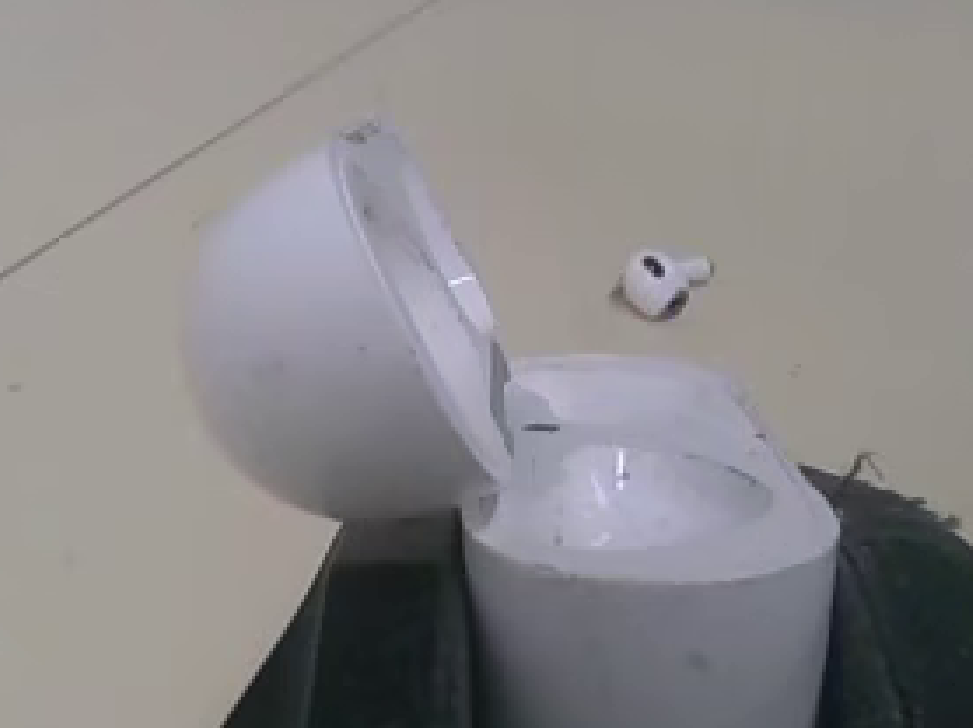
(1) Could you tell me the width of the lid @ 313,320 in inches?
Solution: Best guess: 0.7 inches.
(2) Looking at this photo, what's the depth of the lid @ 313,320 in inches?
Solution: It's roughly 2.9 inches from the lens.
